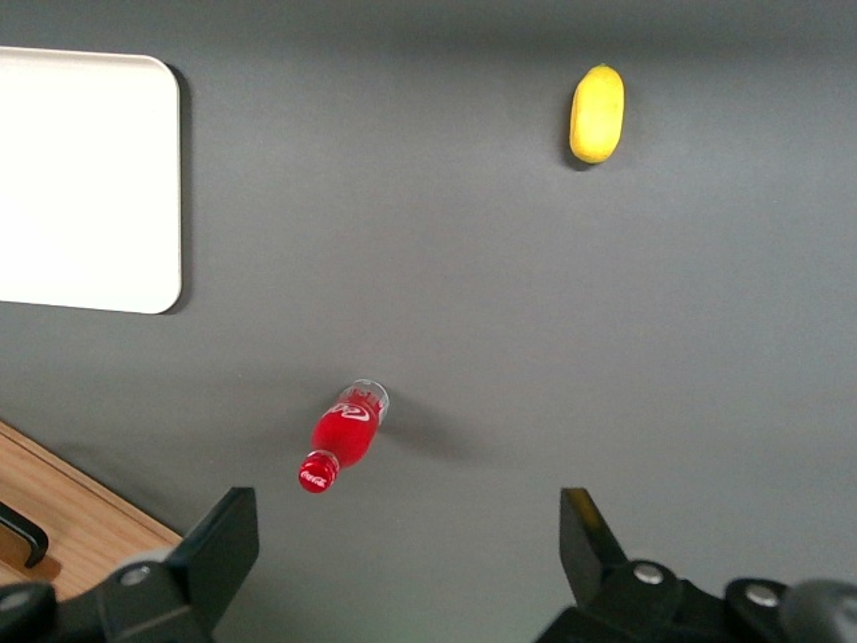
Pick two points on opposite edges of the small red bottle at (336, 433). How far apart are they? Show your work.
Physical span ≈ 5.1 cm
Edges: (317, 423), (367, 449)
Span in pixels = √((367 - 317)² + (449 - 423)²) = 56 px
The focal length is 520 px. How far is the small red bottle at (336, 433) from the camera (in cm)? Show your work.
Depth = focal length × physical span / span in pixels = 520 × 5.1 / 56 = 47.4 cm
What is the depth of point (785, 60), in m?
0.501
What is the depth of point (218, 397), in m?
0.597
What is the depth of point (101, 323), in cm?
59.0
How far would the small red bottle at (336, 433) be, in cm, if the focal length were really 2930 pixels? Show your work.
Depth = focal length × physical span / span in pixels = 2930 × 5.1 / 56 = 266.8 cm
